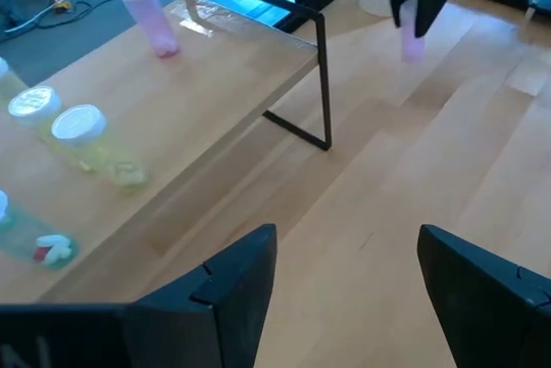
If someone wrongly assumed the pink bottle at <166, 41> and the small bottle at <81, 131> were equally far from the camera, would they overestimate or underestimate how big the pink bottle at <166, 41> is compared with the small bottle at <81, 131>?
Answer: underestimate
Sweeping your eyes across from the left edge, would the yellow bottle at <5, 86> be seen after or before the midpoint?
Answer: before
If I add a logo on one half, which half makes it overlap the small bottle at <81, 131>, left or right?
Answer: left
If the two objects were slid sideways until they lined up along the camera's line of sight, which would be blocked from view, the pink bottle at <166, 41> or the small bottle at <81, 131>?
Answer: the pink bottle
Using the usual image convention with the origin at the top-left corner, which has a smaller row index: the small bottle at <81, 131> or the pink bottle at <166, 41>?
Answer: the pink bottle
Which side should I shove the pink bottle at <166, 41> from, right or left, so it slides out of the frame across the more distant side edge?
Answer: left
